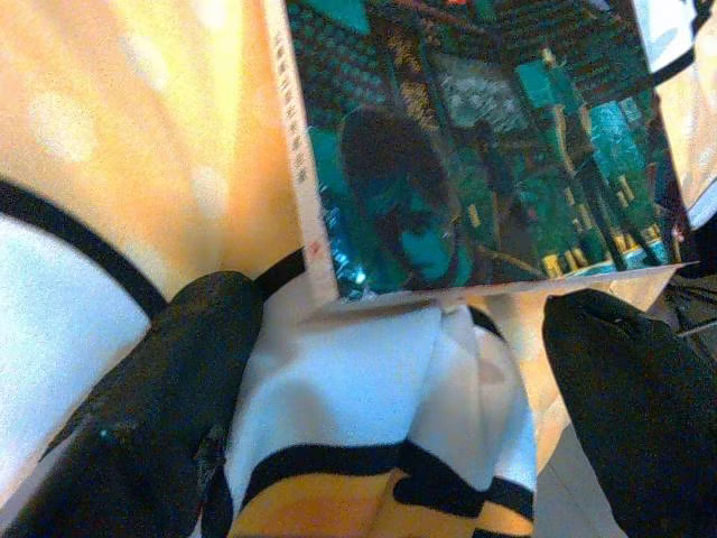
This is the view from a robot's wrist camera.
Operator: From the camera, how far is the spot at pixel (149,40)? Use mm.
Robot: about 95 millimetres
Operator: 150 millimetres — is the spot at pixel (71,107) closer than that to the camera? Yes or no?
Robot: yes
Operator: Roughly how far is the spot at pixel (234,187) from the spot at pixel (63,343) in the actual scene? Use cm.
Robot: about 4.6 centimetres
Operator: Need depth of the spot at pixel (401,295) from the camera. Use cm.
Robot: about 9.7 centimetres
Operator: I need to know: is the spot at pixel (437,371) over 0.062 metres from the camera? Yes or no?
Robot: yes
